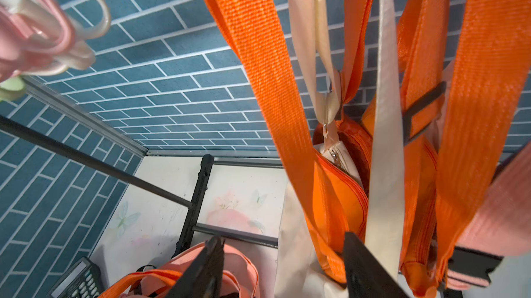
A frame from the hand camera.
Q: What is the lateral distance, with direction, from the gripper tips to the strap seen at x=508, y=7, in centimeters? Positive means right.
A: +9.8
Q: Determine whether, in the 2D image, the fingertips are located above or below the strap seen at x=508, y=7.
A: below
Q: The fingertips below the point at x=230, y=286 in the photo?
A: no
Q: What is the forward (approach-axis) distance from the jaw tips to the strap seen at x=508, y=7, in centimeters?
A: 3.6
